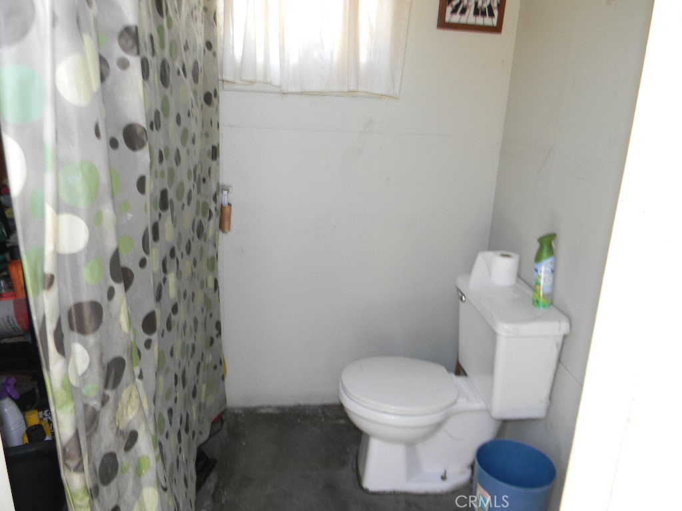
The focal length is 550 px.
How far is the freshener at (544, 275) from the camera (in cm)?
177.8
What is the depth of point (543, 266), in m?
1.748
